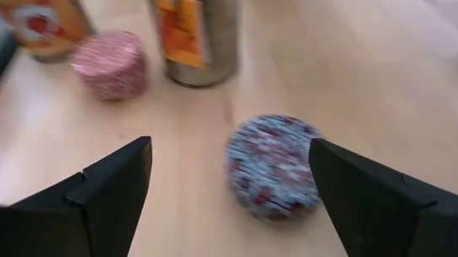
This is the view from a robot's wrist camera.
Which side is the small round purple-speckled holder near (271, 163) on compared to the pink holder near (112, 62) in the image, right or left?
right
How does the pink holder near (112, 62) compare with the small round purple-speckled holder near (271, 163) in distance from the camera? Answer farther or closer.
farther
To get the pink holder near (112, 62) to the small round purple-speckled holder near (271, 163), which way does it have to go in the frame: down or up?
down
